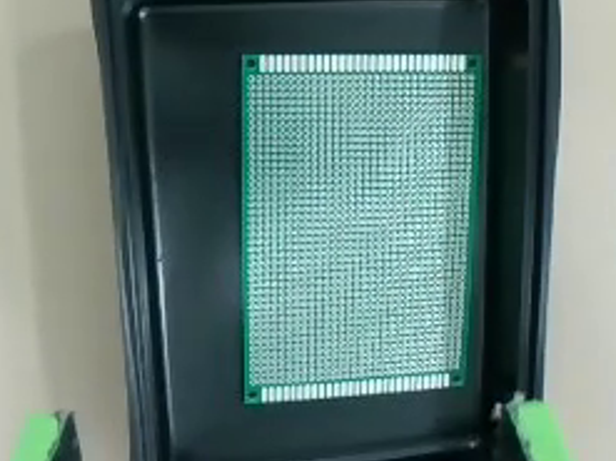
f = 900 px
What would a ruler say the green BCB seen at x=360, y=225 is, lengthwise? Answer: Roughly 11.9 centimeters
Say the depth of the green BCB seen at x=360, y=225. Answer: Roughly 29.6 centimeters
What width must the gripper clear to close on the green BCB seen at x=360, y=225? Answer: Roughly 7.9 centimeters
